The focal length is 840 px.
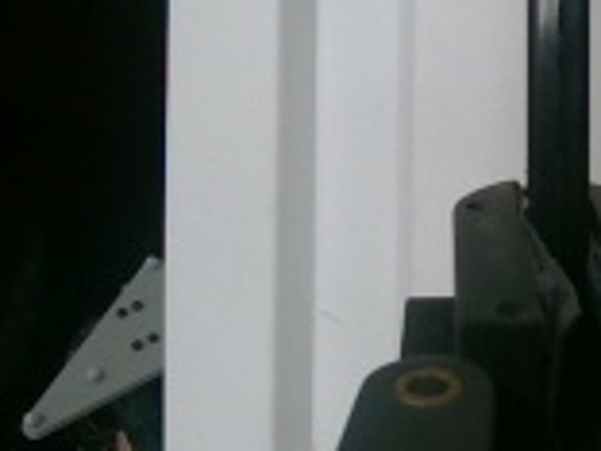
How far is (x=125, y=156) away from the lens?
135.0 cm

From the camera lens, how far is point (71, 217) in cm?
131.3

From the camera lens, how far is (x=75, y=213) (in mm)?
1315

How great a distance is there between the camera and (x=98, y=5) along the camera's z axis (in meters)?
1.289

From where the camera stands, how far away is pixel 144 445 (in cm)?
39.9

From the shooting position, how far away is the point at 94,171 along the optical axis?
4.345 ft

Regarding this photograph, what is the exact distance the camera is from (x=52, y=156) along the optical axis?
128.4 centimetres

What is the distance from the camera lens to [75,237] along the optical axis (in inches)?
51.91

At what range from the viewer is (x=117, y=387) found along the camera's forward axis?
375 millimetres
